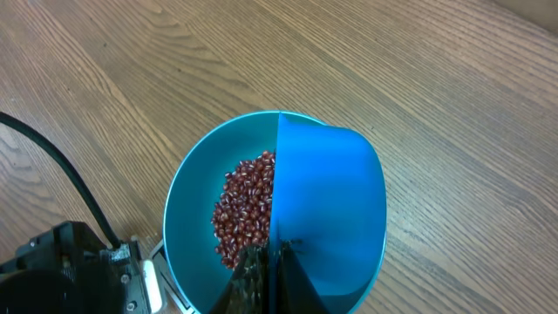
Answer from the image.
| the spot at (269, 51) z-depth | 35.4 cm |
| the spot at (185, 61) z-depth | 37.5 cm |
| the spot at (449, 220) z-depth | 27.4 cm |
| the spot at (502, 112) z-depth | 28.6 cm |
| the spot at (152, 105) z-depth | 37.0 cm |
